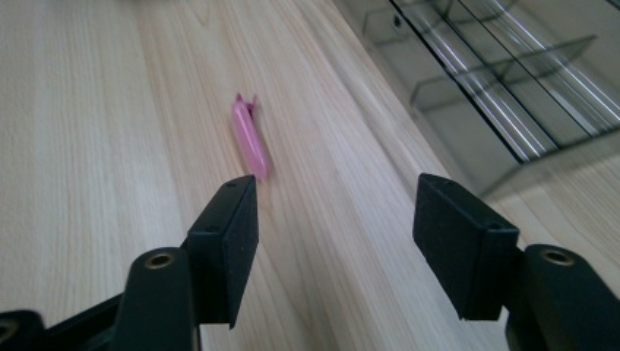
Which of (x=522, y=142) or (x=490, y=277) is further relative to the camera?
(x=522, y=142)

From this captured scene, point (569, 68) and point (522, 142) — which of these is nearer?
point (522, 142)

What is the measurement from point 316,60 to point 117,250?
15.2cm

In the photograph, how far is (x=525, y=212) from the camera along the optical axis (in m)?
0.156

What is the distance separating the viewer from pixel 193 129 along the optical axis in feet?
0.563

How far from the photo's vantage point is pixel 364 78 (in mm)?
196

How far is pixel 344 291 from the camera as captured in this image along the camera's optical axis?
5.31 inches

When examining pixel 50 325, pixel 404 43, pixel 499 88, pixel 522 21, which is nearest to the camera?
pixel 50 325

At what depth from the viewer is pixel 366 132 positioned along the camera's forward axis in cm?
17.6

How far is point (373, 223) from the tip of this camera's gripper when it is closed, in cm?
4.7

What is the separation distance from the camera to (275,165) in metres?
0.163

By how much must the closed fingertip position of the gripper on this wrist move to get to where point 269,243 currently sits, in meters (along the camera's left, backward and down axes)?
(0.027, -0.031, 0.024)

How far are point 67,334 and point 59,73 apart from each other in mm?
186

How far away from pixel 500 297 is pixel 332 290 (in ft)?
0.246

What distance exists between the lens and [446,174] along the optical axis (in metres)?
0.166

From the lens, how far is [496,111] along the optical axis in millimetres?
186

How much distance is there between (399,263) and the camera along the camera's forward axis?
142 millimetres

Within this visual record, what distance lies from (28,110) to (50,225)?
7.5cm

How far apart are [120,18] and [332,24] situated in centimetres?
14.3

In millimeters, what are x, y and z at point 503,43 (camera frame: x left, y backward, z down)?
(-132, -215, -90)

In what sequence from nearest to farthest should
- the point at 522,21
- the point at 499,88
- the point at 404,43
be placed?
the point at 404,43 → the point at 499,88 → the point at 522,21

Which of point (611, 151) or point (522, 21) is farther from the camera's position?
point (522, 21)

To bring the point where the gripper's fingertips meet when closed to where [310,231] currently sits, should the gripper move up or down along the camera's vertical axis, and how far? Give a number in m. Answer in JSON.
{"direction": "down", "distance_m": 0.020}

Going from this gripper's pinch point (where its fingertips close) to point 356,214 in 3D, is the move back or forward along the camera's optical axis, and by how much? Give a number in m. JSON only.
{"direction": "forward", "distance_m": 0.040}

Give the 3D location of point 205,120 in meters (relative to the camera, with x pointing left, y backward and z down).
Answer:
(0.057, -0.175, -0.030)

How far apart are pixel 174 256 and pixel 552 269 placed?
76 millimetres

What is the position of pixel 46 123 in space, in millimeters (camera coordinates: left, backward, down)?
(141, -169, -28)
